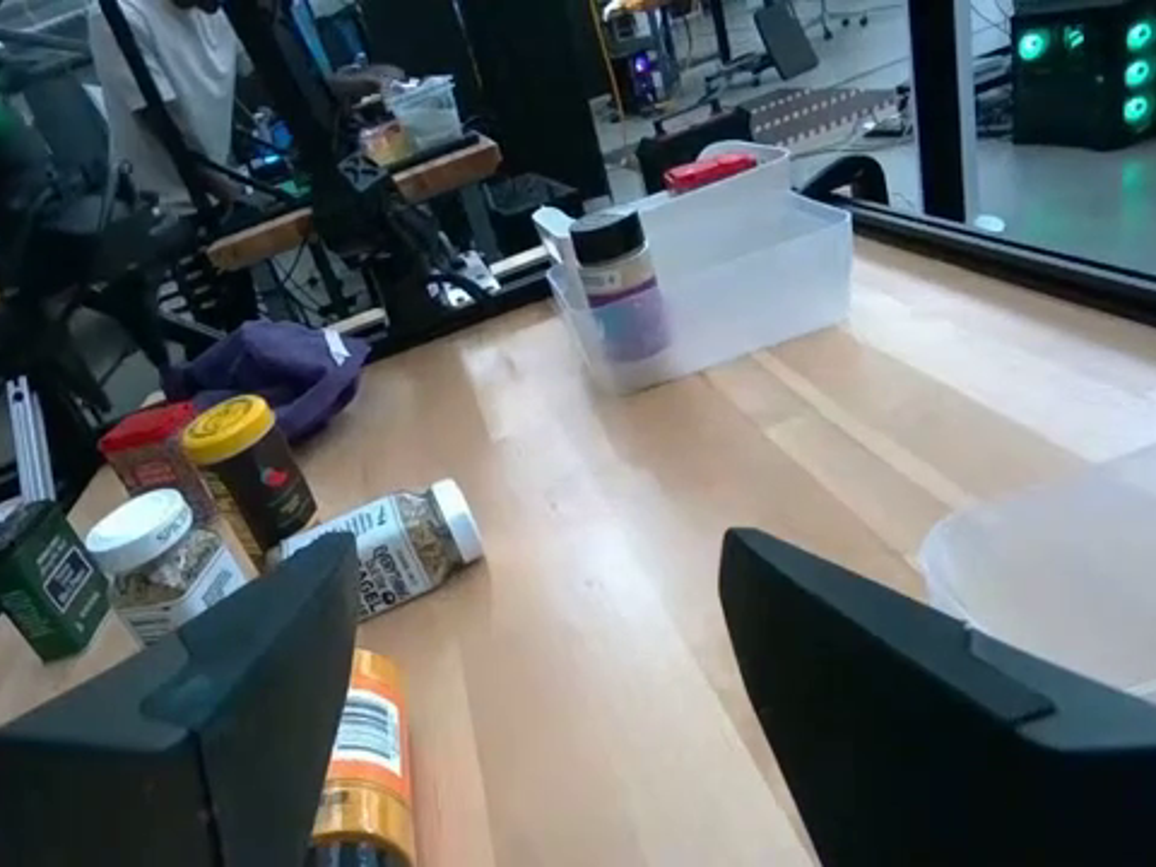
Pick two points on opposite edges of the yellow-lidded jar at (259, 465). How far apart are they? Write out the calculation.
Real size ~ 4.6 cm
Edge pixels: (213, 494), (287, 449)
Apparent size = sqrt((287 - 213)**2 + (494 - 449)**2) = 87 px
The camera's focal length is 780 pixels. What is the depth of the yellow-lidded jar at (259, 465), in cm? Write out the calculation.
Distance from the camera = focal length * real size / apparent size = 780 * 4.6 / 87 = 41.2 cm
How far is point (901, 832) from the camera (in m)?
0.068
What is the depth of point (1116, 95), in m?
2.985
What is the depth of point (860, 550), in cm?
33.6
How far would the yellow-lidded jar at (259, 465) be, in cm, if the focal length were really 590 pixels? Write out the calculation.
Distance from the camera = focal length * real size / apparent size = 590 * 4.6 / 87 = 31.2 cm
